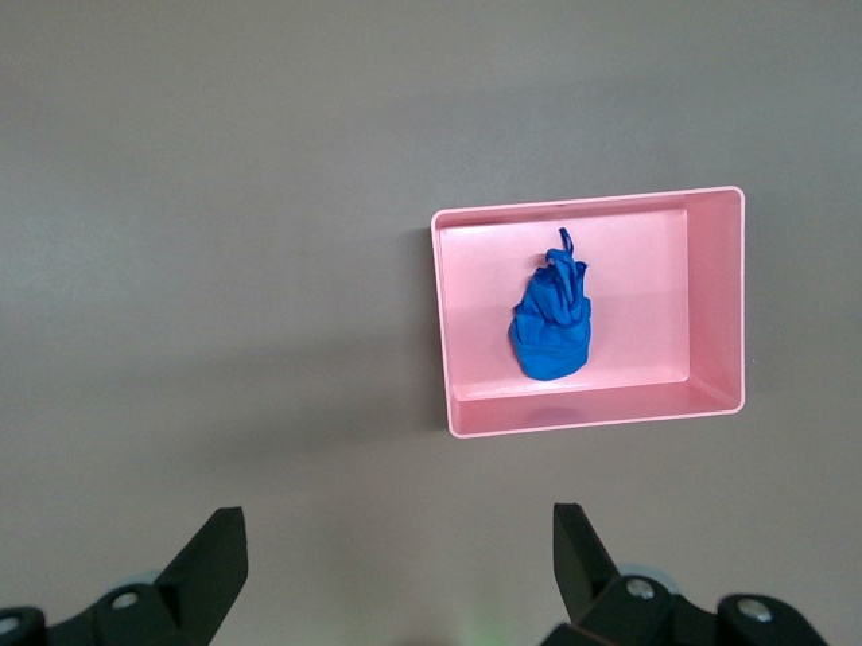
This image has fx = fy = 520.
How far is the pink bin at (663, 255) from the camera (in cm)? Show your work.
Physical size ≈ 33.4 cm
Edge pixels: (441, 325), (743, 300)
Size in the image = √((743 − 441)² + (325 − 300)²) = 303 px
Distance = focal length × physical size / size in the image = 520 × 33.4 / 303 = 57.3 cm
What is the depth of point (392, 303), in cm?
63.2
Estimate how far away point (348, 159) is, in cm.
60.5
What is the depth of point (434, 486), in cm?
66.8
